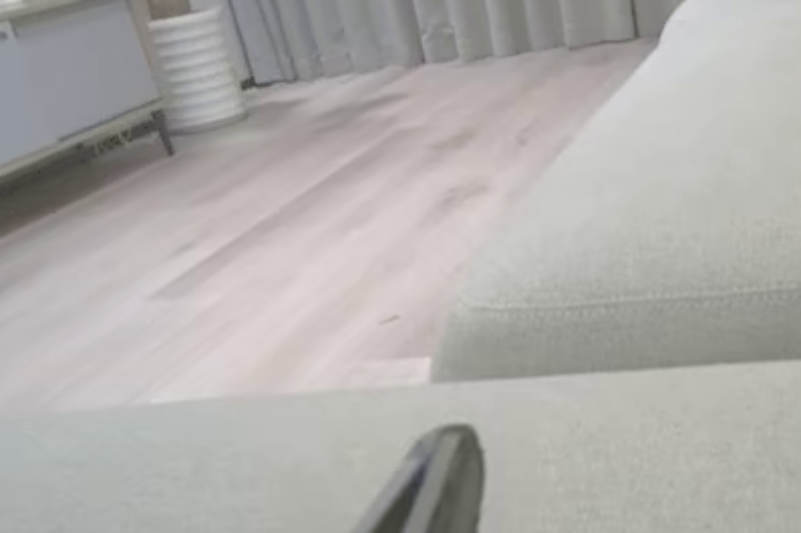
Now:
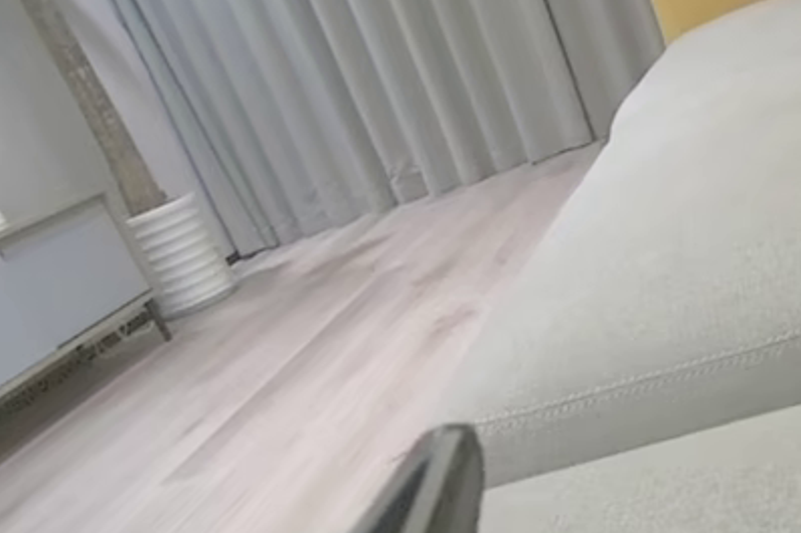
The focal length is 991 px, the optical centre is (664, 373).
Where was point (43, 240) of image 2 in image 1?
[59, 26]
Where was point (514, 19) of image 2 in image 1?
out of view
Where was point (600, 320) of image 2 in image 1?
[635, 229]
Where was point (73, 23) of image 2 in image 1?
out of view
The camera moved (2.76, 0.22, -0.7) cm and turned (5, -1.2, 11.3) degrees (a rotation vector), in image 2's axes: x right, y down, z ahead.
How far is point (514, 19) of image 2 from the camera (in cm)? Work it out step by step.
Same point in image 1: out of view, so can't triangulate
Depth ~ 379.7 cm
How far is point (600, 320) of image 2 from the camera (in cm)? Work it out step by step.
Same point in image 1: (635, 229)
Lens distortion: small
Corrected for the turn = (635, 229) rotated by (-5, 1.2, -11.3) degrees = (637, 322)
Parallax in x = 637 - 600 = 37 px
Pixels from centre = 637 - 664 = -27 px
Depth = (focal length * move right - pixels from centre * move ahead) / parallax = (991 * 2.76 - (-27) * (-0.7)) / 37 = (2735.16 - 18.9) / 37 = 2716.26 / 37 = 73.4 cm
